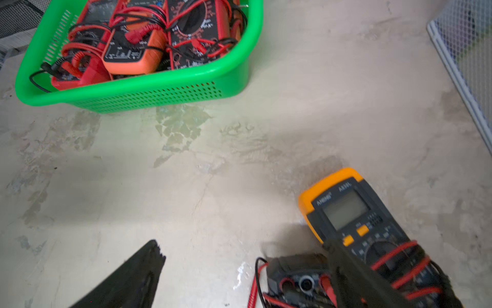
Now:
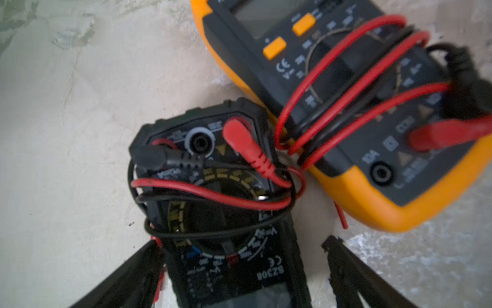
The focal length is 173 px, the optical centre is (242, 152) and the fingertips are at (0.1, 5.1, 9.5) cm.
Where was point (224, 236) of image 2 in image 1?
out of view
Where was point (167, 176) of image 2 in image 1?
[287, 300]
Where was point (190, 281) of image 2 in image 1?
out of view
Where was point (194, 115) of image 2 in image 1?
[304, 268]
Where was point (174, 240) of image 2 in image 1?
out of view
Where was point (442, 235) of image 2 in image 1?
out of view
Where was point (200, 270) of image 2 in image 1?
out of view
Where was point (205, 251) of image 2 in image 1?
out of view
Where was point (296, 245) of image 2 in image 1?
out of view
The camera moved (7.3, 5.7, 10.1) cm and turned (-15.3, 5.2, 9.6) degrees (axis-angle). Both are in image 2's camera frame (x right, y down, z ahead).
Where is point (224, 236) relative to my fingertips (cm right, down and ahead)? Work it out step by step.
In image 1: out of view, so can't triangulate
Estimated depth ≈ 8.0 cm
Right of the camera ≈ -0.8 cm
Down from the camera ≈ 3.6 cm
From the fingertips = (right, down, depth) − fingertips = (-0.8, 3.6, 8.0) − (0.1, 5.1, 9.5) = (-0.9, -1.5, -1.5) cm
Would closing now pinch that exact spot? no
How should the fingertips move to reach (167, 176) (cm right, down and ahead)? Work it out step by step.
In image 1: (287, 300)
Lens distortion: small
With the camera's turn undone = (287, 300) rotated by (15.3, -5.2, -9.6) degrees = (281, 225)
Disparity in x = 281 − 167 = 114 px
Pixels from centre = 281 − 242 = 39 px
Depth = (focal length × move right − pixels from centre × move ahead) ÷ disparity = (173 × 7.3 − 39 × 10.1) ÷ 114 = (1262.9 − 393.9) ÷ 114 = 869 ÷ 114 = 7.6 cm
Right of the camera = (x − centre x) × depth ÷ focal length = (167 − 242) × 7.6 ÷ 173 = -3.3 cm
Down from the camera = (y − centre y) × depth ÷ focal length = (176 − 152) × 7.6 ÷ 173 = 1.1 cm
From the fingertips = (right, down, depth) − fingertips = (-3.3, 1.1, 7.6) − (0.1, 5.1, 9.5) = (-3.4, -4.0, -1.9) cm
Would closing now pinch that exact spot? no
